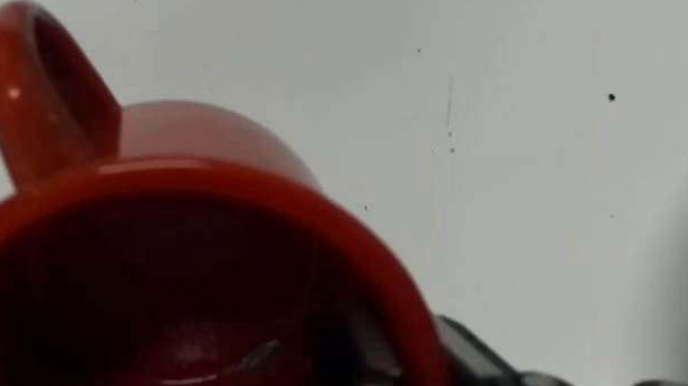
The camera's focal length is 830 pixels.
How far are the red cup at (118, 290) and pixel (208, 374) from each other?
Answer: 3.3 centimetres.
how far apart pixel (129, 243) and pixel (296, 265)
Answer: 4.2 centimetres.
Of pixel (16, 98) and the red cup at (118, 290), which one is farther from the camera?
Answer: The red cup at (118, 290).
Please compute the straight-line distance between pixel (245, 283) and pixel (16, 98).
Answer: 9.0 centimetres.
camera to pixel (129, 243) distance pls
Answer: 20.2 centimetres.
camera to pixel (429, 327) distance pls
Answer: 13.9 centimetres.
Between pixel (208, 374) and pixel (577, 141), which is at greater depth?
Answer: Pixel (577, 141).
